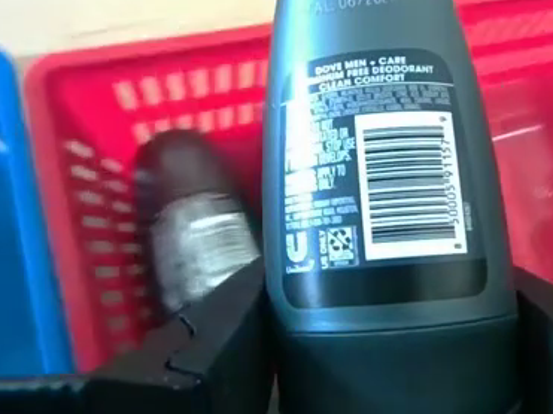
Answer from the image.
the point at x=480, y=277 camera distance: 2.9 inches
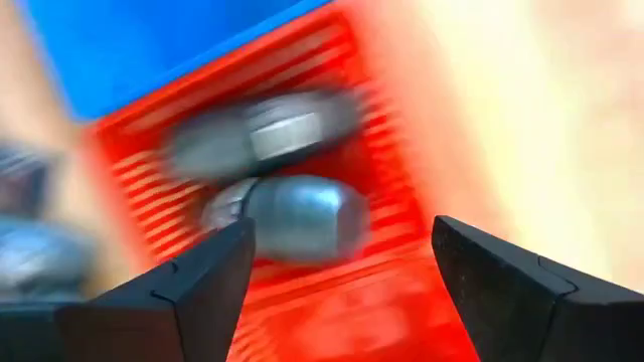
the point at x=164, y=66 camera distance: 8.4 inches
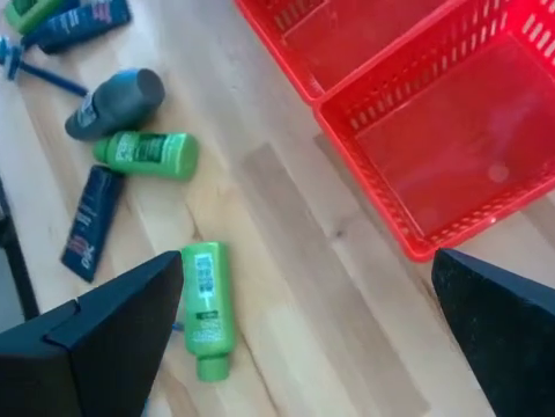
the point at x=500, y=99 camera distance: 9.6 inches
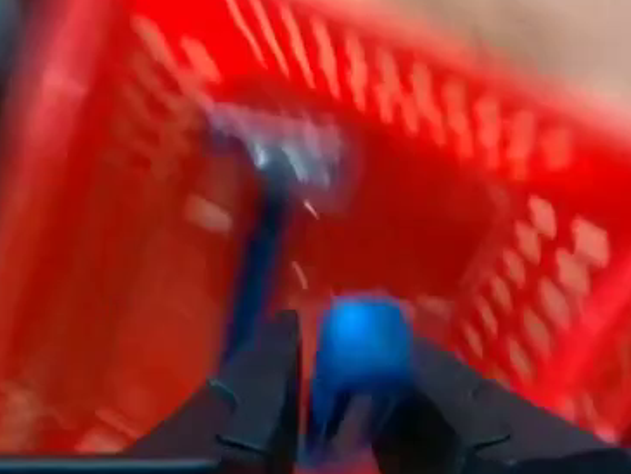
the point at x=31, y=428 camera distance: 5.9 inches
